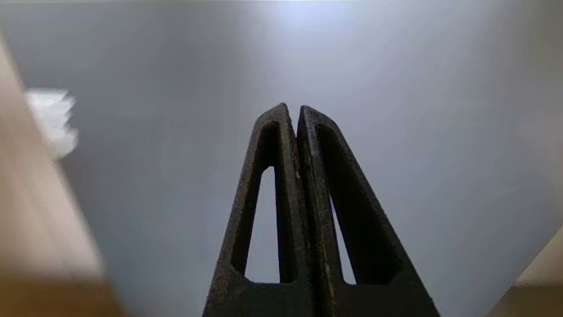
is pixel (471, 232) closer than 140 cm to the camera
yes

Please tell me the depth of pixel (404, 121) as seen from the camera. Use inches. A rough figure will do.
around 20 in

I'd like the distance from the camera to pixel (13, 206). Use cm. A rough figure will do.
around 73 cm

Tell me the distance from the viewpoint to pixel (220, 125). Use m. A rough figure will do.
around 0.50 m

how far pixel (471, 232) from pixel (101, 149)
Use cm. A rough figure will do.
around 46 cm

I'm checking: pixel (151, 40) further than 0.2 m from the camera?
yes

